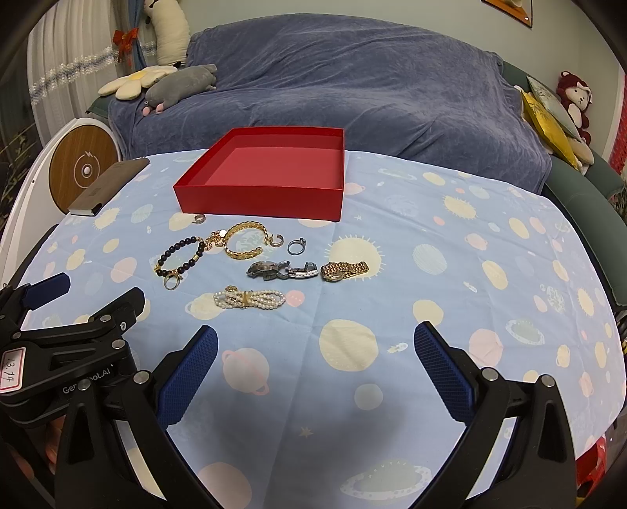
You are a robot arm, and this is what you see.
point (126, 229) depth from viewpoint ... 308 mm
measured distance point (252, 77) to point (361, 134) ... 763 mm
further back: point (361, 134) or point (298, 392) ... Point (361, 134)
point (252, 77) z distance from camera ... 1022 mm
